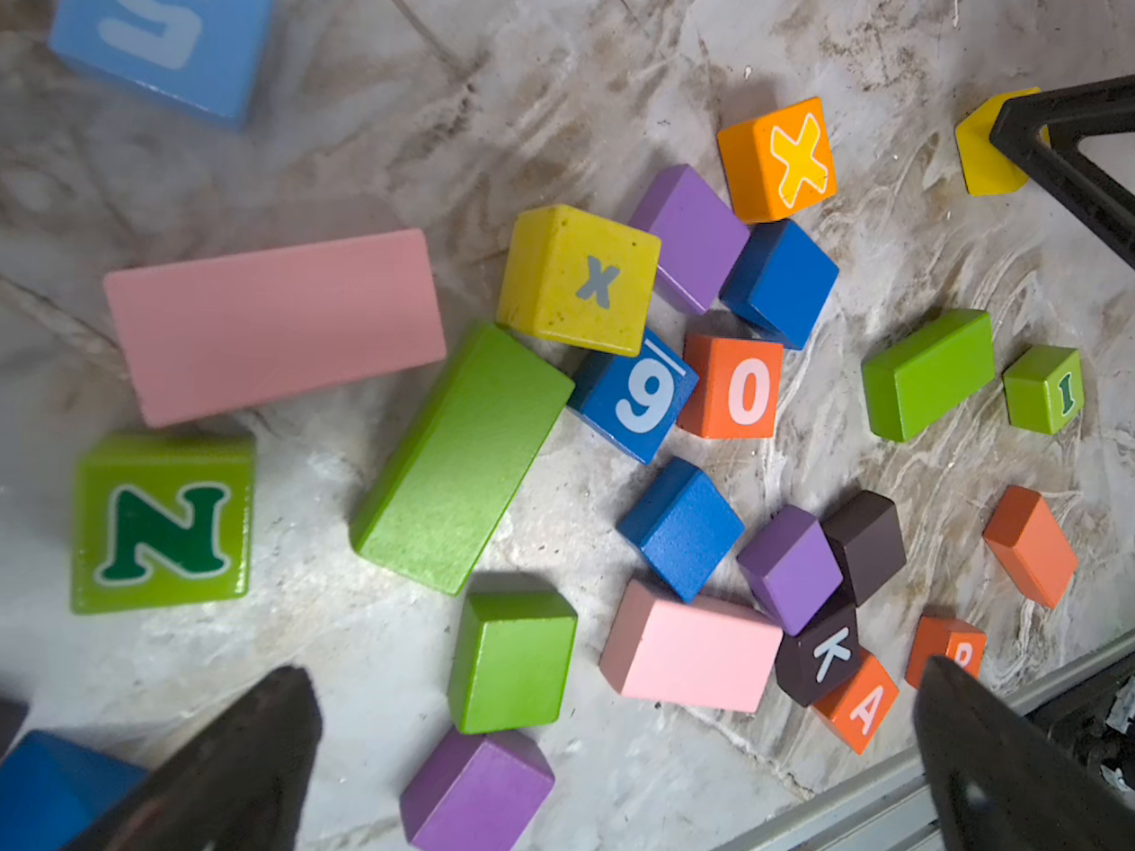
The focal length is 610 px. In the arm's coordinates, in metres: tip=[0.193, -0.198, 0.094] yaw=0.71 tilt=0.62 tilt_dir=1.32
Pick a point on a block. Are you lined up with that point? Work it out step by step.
Block: pixel (160, 27)
Where the gripper would land if lowered straight down: (479, 526)
Gap right in the image: about -0.057 m
Gap up in the image: about 0.103 m
Image right, in the arm's axes = (cos(yaw), sin(yaw)) = (cos(0.71), sin(0.71)) = (0.758, 0.652)
Image up, in the arm's axes = (-sin(yaw), cos(yaw)) = (-0.652, 0.758)
Move = gap right * image right + gap up * image up = -0.057 * (0.758, 0.652) + 0.103 * (-0.652, 0.758) = (-0.110, 0.041) m
Target = tip + move = (0.193, -0.198) + (-0.110, 0.041) = (0.083, -0.157) m
Length of the move = sqrt((-0.110)^2 + 0.041^2) = 0.117 m
Lined up (within 0.02 m)? 0.117 >= 0.02, so no
